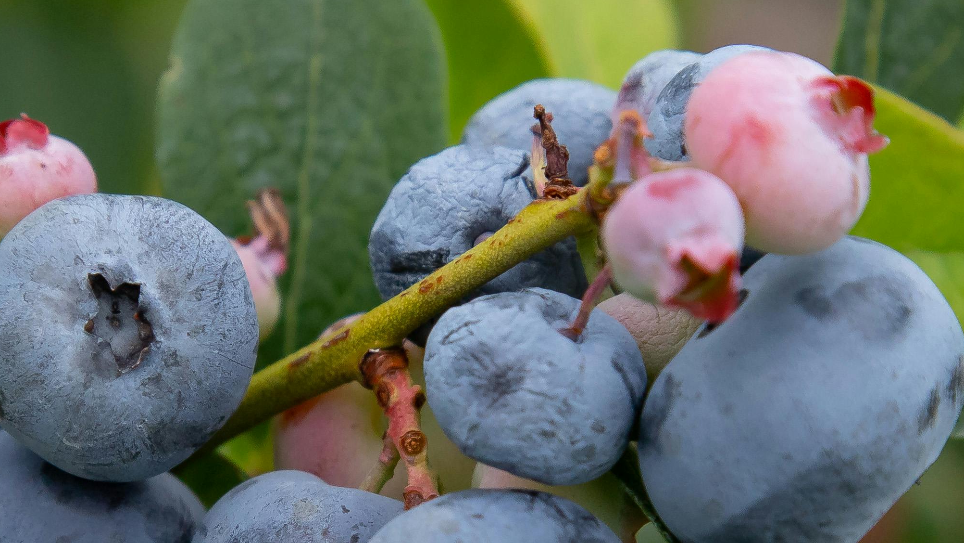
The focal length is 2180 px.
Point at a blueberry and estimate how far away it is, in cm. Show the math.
Location: (803, 409)
Edges: (682, 541), (926, 277)
Size in pixels = √((926 - 682)² + (541 - 277)²) = 359 px
Real size ≈ 1.5 cm
Depth = focal length · real size / size in pixels = 2180 · 1.5 / 359 = 9.1 cm
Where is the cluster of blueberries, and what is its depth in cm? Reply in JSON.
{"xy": [513, 390], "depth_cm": 9.0}
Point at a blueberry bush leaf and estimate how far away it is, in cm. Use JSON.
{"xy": [304, 93], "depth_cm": 11.4}
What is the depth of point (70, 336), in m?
0.093
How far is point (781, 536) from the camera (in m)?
0.091
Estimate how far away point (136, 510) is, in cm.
10.0
